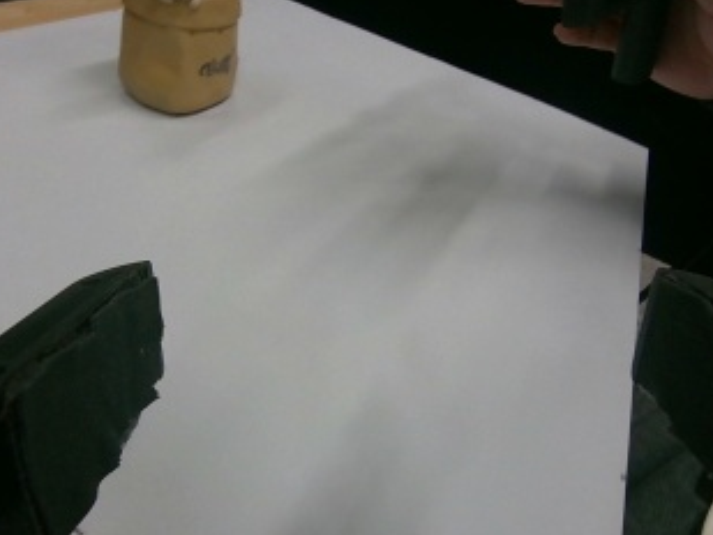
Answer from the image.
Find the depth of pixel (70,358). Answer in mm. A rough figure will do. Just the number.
63
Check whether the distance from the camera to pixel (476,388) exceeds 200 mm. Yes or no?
yes
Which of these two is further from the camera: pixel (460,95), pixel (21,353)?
pixel (460,95)
